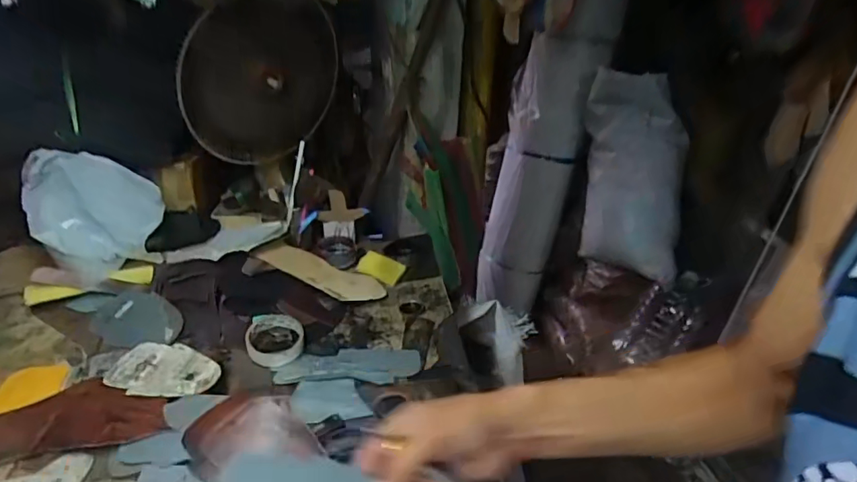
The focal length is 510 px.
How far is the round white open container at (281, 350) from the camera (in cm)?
80.5
